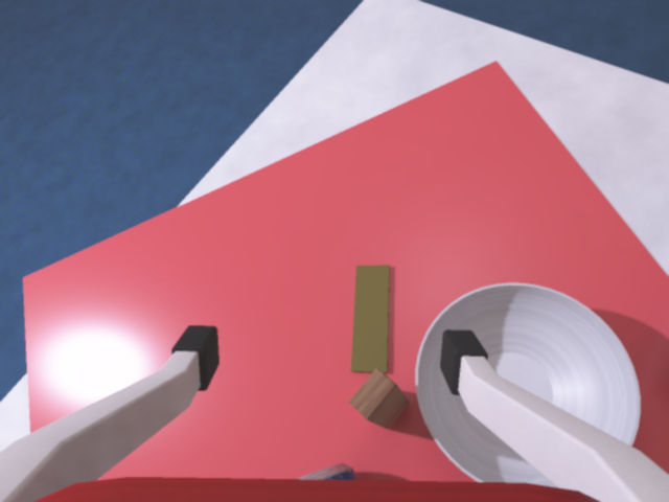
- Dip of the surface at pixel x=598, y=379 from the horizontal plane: 44 degrees
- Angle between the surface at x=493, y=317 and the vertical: 48 degrees
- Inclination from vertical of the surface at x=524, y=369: 90 degrees
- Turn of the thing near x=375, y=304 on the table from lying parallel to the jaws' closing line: 87 degrees
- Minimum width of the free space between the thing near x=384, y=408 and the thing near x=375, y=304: 0.011 m
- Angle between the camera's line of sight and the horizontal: 63 degrees
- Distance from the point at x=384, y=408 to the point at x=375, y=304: 0.098 m
